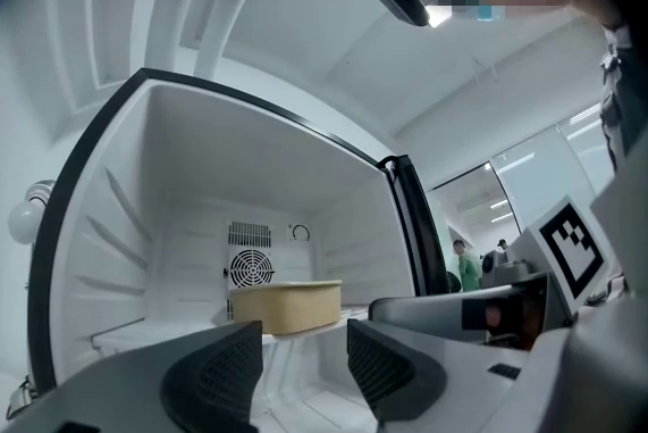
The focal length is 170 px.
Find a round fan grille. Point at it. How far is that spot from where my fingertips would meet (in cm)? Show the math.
Where the fingertips would meet: at (314, 318), depth ≈ 11.0 cm
Round fan grille: at (250, 268), depth ≈ 31.6 cm
Ahead = object depth - fingertip depth = 31.6 - 11.0 = 20.6 cm
Right of the fingertips ≈ -10.9 cm
Down from the fingertips ≈ 0.1 cm
Total distance = √(ahead² + right² + down²) = √(20.6² + (-10.9)² + 0.1²) = 23.3 cm
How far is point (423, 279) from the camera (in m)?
0.23
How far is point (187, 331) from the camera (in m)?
0.23
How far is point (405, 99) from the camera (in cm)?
176.5
